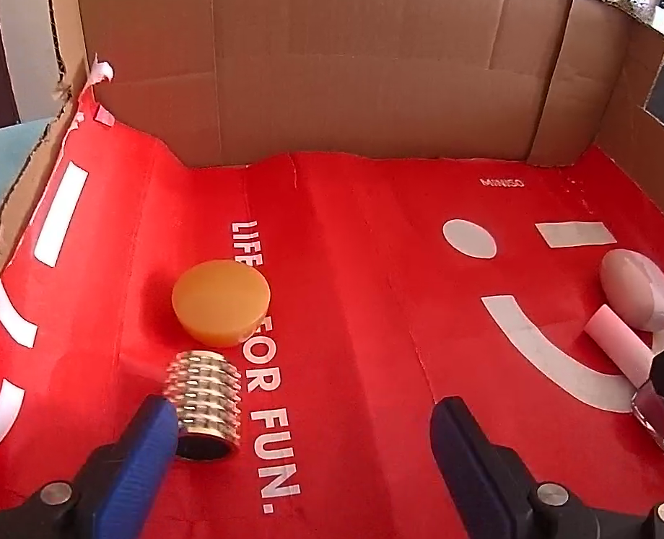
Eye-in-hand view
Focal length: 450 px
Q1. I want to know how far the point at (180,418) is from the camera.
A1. The depth is 12.0cm.

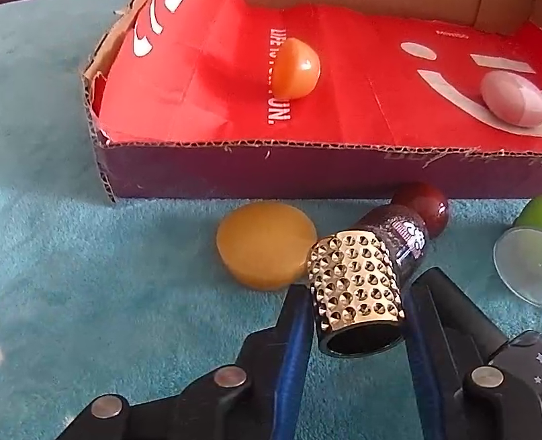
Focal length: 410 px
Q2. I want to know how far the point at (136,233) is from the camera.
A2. The depth is 17.4cm.

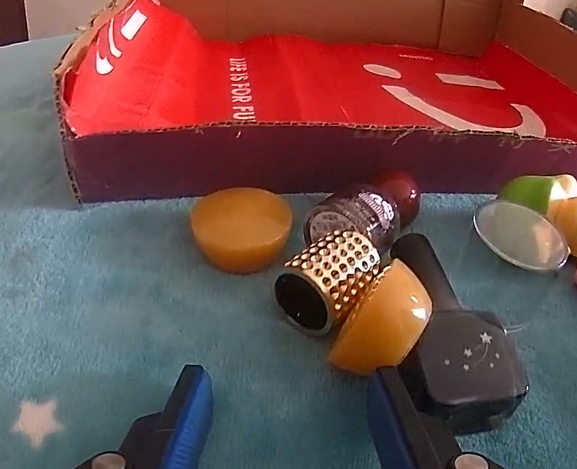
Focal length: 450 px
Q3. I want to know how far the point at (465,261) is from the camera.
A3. The depth is 17.7cm.

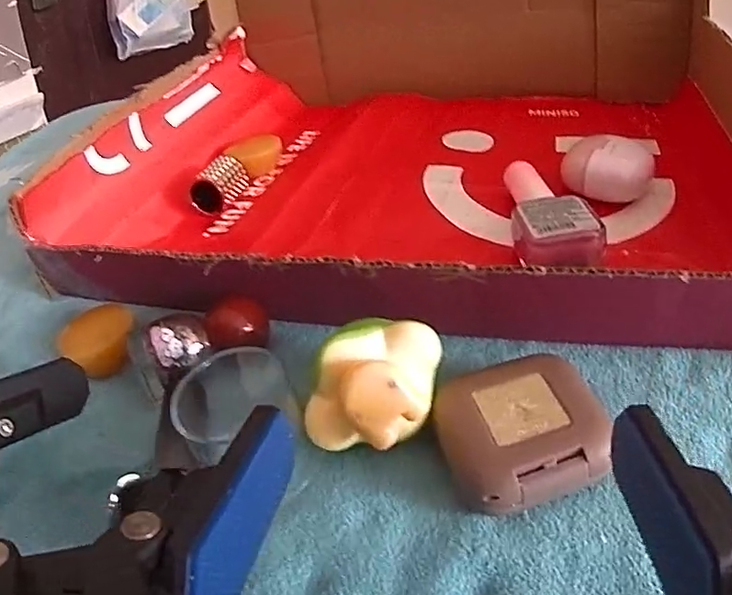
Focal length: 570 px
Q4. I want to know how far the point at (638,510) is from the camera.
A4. The depth is 9.0cm.

